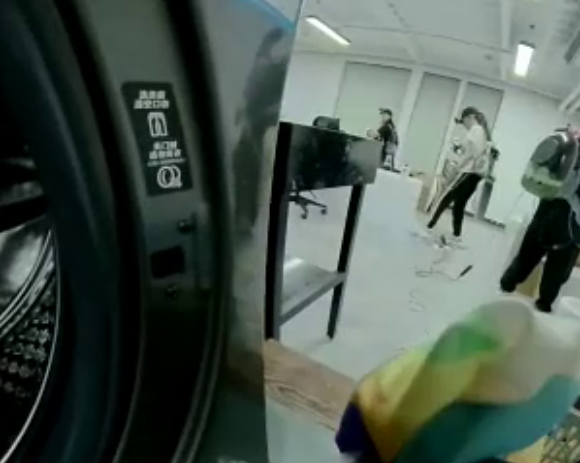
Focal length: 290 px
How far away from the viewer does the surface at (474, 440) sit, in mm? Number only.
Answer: 60
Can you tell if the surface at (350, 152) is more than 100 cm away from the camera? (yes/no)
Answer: No.
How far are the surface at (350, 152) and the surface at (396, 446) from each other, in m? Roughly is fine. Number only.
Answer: 0.81
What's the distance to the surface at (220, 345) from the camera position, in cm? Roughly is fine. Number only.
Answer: 22
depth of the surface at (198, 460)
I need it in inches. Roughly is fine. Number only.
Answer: 8
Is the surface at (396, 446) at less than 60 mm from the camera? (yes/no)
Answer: No.
